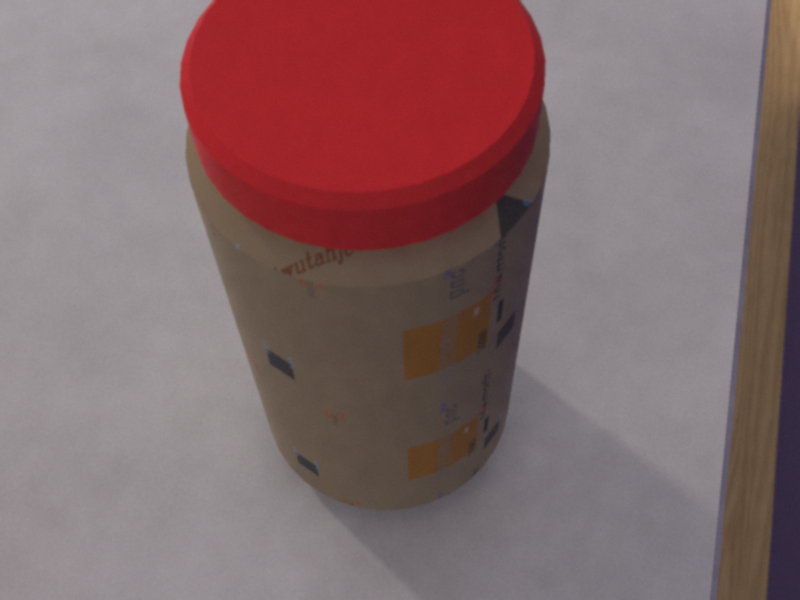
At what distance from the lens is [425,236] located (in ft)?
0.541

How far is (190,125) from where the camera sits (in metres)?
0.166

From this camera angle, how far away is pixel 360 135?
0.161m

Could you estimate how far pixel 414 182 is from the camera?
6.14 inches

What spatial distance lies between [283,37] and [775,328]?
1141 mm

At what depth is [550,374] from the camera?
11.46 inches

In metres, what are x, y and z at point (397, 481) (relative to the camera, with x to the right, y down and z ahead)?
(-0.001, 0.044, 0.248)

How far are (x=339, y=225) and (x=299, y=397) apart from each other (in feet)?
0.219

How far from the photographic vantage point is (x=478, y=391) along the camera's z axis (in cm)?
22.3

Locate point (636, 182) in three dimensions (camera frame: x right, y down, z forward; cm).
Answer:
(7.5, -3.7, 32.5)

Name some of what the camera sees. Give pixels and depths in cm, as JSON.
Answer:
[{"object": "jar", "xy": [373, 224], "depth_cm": 15.9}]

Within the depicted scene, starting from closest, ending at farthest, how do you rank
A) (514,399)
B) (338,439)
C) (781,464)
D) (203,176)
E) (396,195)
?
1. (396,195)
2. (203,176)
3. (338,439)
4. (514,399)
5. (781,464)

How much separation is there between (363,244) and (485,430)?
9.8 cm

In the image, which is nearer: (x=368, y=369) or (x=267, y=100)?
(x=267, y=100)

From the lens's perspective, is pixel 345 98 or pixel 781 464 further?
pixel 781 464

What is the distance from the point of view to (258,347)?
0.691 feet

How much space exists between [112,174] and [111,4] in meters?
0.078

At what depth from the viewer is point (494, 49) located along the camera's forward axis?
17.0 cm
